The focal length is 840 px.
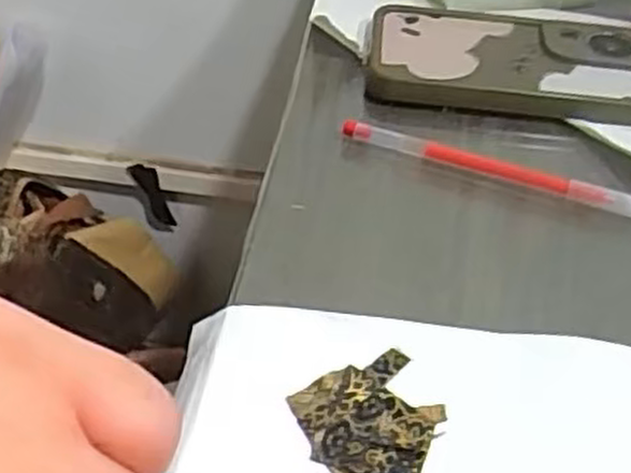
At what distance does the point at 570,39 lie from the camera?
45.0cm

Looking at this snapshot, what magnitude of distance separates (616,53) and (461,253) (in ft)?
0.531

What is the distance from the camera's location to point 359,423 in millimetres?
279

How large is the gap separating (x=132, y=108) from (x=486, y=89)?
0.498m

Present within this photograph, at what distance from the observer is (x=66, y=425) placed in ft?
0.548

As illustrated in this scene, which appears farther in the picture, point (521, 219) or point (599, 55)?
point (599, 55)

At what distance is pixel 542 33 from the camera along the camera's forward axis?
0.456 meters

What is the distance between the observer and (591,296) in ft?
1.152

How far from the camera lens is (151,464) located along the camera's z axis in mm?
185

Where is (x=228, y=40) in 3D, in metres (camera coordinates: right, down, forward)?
(-0.077, -0.175, 0.755)

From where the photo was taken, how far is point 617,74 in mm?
429

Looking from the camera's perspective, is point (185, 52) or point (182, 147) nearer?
point (185, 52)

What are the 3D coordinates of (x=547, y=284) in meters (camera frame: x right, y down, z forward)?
(0.100, 0.021, 0.356)

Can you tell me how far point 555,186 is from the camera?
14.63 inches

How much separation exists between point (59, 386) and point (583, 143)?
0.320 meters

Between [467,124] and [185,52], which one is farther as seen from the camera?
[185,52]

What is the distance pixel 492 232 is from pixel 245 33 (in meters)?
0.437

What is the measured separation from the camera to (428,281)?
36.0 cm

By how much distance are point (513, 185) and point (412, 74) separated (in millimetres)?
83

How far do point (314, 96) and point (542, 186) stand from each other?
13.4 cm

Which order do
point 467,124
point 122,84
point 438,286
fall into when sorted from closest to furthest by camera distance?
1. point 438,286
2. point 467,124
3. point 122,84

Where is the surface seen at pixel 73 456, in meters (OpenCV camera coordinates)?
(-0.047, 0.043, 0.166)

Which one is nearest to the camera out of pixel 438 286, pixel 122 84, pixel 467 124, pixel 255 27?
pixel 438 286
